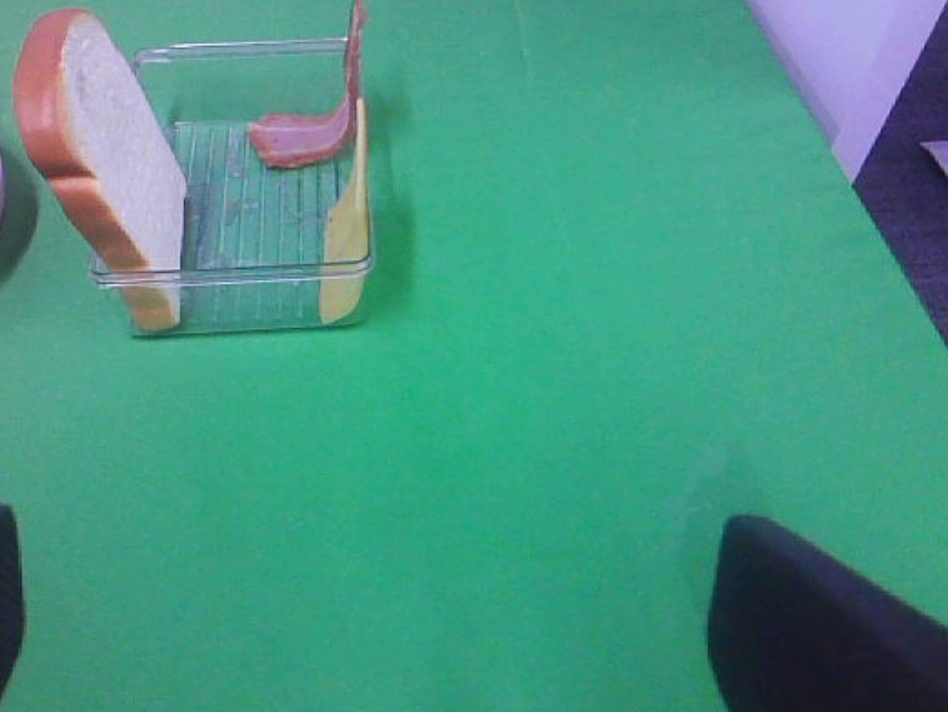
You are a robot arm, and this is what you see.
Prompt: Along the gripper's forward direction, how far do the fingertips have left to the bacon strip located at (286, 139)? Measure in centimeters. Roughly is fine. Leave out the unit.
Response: 45

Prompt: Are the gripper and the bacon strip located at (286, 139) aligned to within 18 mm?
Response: nope

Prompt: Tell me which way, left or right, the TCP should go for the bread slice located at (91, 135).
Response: left

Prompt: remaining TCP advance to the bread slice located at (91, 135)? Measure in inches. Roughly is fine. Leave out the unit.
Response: 12

